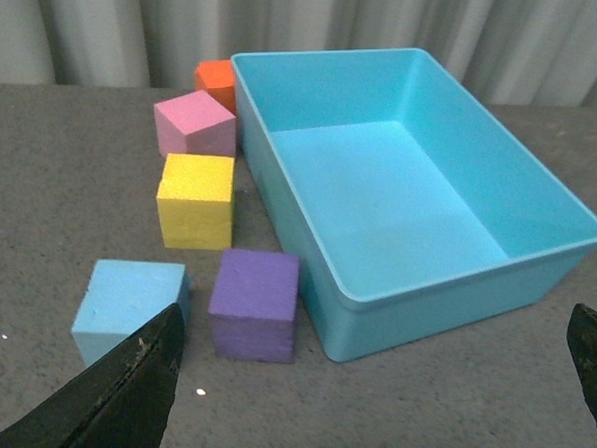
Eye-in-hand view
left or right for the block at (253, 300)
It's left for the block at (253, 300).

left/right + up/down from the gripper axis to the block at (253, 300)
Move 6.0 centimeters to the left and 14.3 centimeters down.

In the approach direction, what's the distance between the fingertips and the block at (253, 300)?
Looks like 17.0 centimeters.

